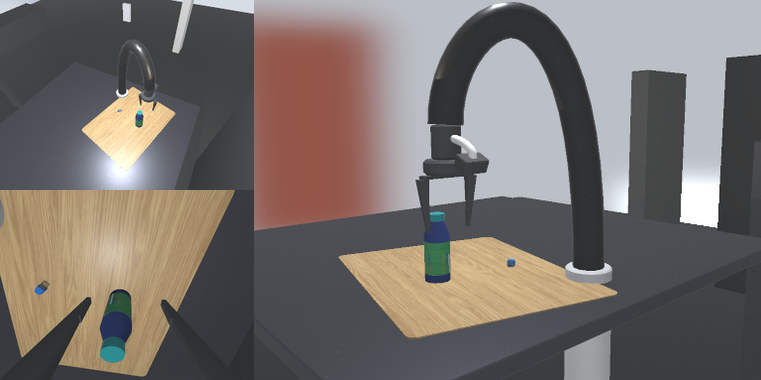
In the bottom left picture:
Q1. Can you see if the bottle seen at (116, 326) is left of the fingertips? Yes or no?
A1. Yes.

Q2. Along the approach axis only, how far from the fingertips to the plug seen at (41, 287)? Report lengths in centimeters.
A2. 9.9 centimeters.

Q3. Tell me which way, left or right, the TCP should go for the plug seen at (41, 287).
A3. Left.

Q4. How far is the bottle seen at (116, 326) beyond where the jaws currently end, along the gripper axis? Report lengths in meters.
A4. 0.009 meters.

